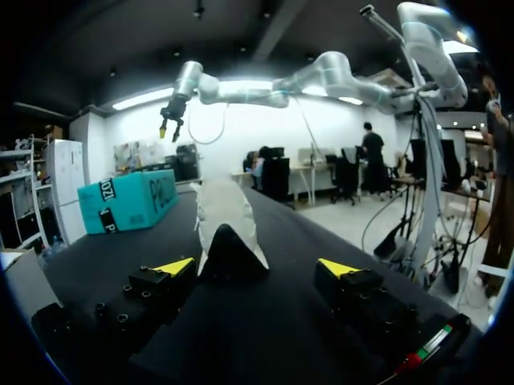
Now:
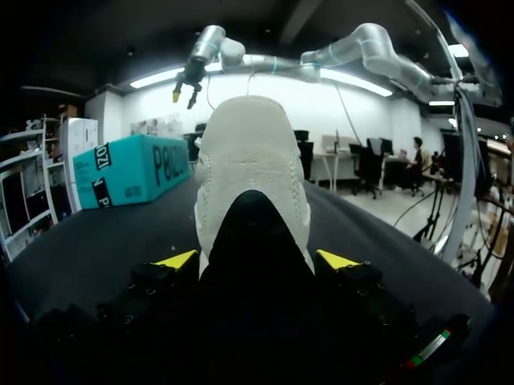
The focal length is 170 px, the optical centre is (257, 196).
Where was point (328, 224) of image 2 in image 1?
[283, 236]
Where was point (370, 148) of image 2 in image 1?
[345, 158]
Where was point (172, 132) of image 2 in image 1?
[154, 155]
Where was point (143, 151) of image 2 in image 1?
[143, 186]
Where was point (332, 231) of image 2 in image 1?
[284, 240]
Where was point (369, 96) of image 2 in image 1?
[343, 105]
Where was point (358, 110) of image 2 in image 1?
[332, 120]
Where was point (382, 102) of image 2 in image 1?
[356, 109]
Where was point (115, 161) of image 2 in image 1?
[119, 194]
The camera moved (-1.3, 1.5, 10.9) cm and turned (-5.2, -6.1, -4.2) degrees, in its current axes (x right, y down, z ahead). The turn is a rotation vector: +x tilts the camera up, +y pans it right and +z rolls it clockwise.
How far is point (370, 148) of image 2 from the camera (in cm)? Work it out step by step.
In image 1: (345, 158)
Lens distortion: too large to triangulate
Estimated depth ≈ 223.3 cm
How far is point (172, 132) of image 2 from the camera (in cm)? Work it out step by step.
In image 1: (154, 155)
Lens distortion: too large to triangulate
Estimated depth ≈ 256.1 cm
